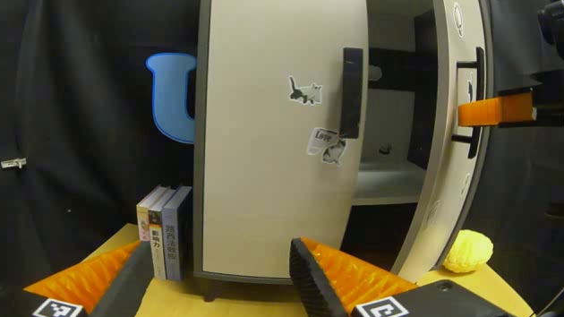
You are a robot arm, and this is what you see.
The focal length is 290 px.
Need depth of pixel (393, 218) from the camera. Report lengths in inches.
29.1 in
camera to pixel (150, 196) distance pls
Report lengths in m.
0.642 m
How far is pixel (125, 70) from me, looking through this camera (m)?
0.749 m
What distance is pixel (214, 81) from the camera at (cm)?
41.5 cm
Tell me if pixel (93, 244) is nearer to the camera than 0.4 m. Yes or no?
No
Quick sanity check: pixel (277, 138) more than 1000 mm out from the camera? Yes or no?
No
